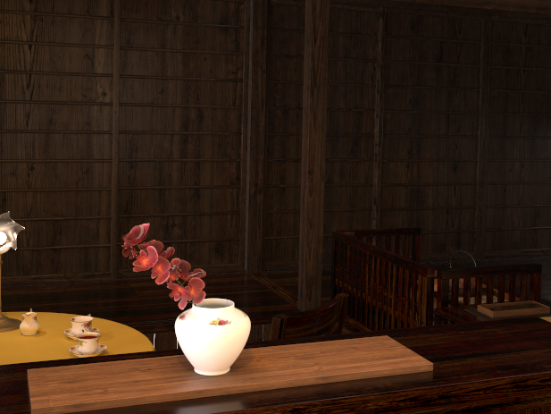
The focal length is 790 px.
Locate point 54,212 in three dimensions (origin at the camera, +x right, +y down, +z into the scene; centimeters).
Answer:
(-147, 3, 537)

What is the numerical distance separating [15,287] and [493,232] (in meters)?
3.72

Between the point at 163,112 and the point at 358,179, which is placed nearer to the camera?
the point at 163,112

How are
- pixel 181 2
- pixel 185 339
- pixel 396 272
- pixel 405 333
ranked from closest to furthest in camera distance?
pixel 185 339
pixel 405 333
pixel 396 272
pixel 181 2

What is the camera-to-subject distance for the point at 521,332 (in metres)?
2.48

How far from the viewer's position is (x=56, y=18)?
17.1ft

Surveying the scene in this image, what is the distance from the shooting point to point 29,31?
5165 mm

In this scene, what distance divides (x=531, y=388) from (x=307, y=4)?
304cm

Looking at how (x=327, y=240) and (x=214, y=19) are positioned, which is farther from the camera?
(x=327, y=240)

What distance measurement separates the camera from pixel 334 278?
4.62m

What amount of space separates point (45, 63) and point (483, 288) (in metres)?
3.12

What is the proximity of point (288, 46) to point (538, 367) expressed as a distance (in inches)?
159

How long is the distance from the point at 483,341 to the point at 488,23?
4446mm

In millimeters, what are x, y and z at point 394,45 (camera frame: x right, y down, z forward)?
(921, -1252, 6030)

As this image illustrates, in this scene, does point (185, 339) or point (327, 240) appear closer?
point (185, 339)

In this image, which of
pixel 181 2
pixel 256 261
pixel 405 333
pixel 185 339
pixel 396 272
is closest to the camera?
pixel 185 339

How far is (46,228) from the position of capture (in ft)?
17.6

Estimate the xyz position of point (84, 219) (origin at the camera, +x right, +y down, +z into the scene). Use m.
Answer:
(-1.29, 0.08, 5.44)

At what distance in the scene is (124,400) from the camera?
1851 mm

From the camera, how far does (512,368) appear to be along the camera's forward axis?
7.01ft

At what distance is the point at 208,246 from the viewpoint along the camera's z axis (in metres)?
5.79

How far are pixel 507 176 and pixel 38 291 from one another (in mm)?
3770

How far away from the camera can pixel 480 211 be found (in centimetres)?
645
